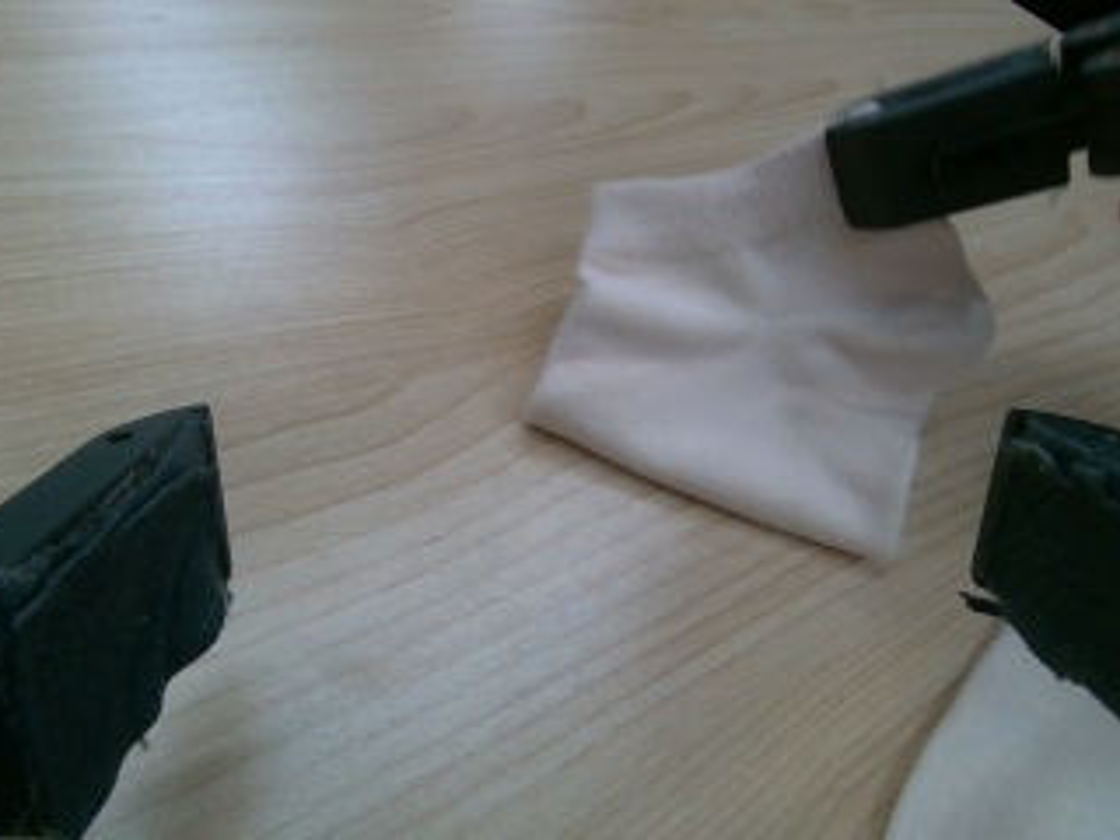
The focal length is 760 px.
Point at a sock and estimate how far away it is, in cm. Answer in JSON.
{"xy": [771, 330], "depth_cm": 16.8}
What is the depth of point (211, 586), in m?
0.09
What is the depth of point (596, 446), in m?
0.16
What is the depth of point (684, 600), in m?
0.14
